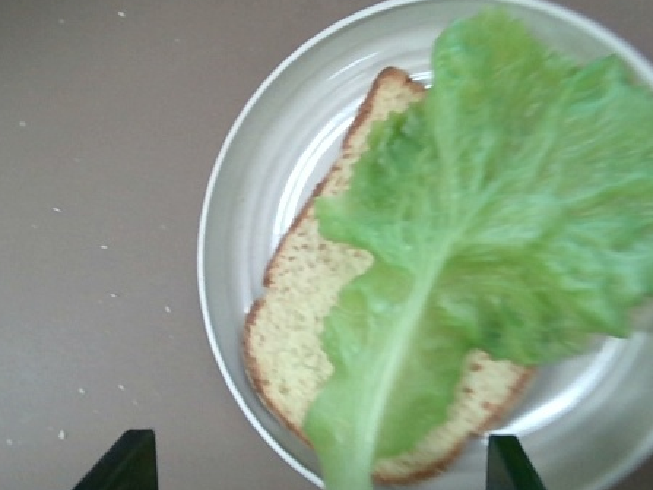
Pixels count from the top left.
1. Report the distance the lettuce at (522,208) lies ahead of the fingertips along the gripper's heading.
28 mm
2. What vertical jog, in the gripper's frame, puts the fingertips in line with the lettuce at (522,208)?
up by 68 mm
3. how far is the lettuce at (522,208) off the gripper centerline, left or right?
right by 62 mm
